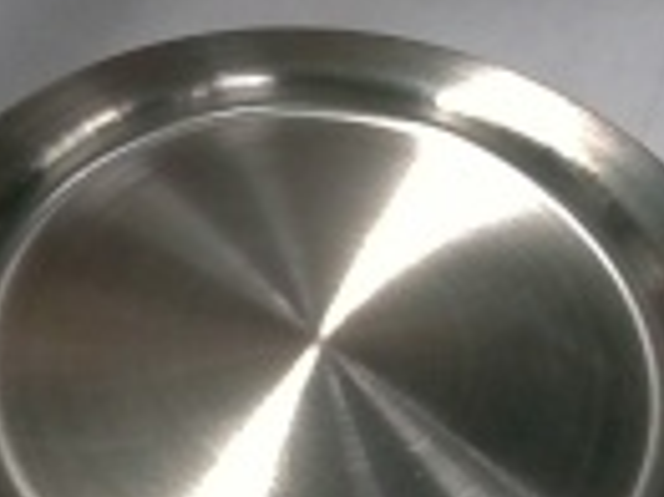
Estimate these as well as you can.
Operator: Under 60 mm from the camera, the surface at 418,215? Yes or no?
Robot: No
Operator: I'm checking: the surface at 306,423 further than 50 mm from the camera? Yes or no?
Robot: Yes
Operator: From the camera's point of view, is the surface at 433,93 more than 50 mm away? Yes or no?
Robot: Yes
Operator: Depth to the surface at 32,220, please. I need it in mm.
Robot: 89 mm
